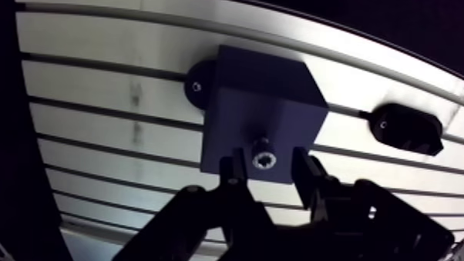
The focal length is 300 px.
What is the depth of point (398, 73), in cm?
24.3
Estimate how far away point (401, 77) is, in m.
0.245
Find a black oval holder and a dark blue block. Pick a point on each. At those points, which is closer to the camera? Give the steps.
Black oval holder: pixel (406, 127), depth ≈ 25.0 cm
Dark blue block: pixel (265, 98), depth ≈ 18.1 cm
Depths: 18.1 < 25.0
Answer: dark blue block
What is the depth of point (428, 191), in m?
0.345
